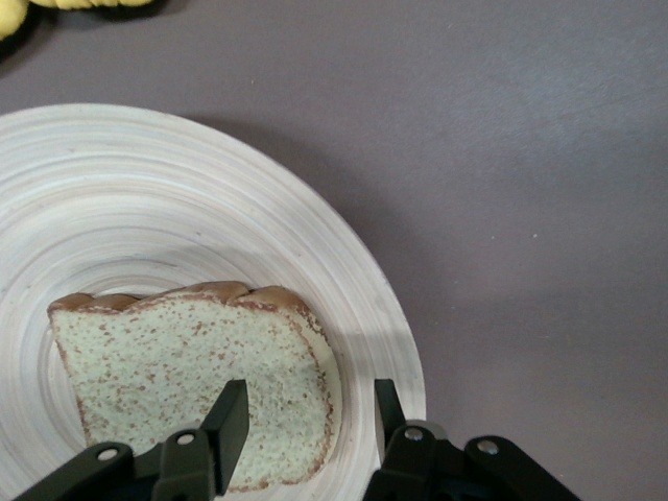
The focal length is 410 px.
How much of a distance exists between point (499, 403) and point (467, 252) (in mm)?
90

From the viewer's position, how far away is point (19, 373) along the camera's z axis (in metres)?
0.226

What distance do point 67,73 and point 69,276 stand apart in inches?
4.21

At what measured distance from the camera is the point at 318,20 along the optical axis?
0.198m

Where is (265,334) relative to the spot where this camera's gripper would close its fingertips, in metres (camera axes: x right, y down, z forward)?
(-0.022, -0.022, 0.023)

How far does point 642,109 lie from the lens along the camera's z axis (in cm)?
19.5

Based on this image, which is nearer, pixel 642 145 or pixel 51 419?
pixel 642 145

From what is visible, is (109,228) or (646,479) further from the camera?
(646,479)

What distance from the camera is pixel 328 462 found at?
20.8 cm

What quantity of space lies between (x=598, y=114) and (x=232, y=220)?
0.185 meters

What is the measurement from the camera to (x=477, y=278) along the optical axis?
21.6 centimetres

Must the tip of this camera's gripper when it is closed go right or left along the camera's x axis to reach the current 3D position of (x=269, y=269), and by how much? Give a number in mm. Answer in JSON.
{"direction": "left", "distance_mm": 21}

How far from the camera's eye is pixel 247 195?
0.584 ft

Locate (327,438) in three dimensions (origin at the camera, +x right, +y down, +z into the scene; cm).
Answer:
(-0.5, 9.0, 19.4)

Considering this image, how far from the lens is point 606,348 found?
21.7 centimetres

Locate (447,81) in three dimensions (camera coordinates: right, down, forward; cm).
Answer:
(5.5, -8.4, 19.9)

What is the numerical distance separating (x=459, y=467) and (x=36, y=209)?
0.213 meters

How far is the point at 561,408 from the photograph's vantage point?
0.226 metres

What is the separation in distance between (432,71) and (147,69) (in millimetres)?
146

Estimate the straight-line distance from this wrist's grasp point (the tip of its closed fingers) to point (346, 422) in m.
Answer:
0.047

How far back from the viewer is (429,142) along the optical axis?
0.672ft

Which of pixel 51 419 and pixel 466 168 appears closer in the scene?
pixel 466 168

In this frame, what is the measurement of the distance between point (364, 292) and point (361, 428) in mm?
72

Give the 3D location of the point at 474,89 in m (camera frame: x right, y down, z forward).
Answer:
(0.068, -0.081, 0.199)

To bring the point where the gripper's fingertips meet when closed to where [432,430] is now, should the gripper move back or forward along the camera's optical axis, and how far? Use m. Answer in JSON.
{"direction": "back", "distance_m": 0.041}
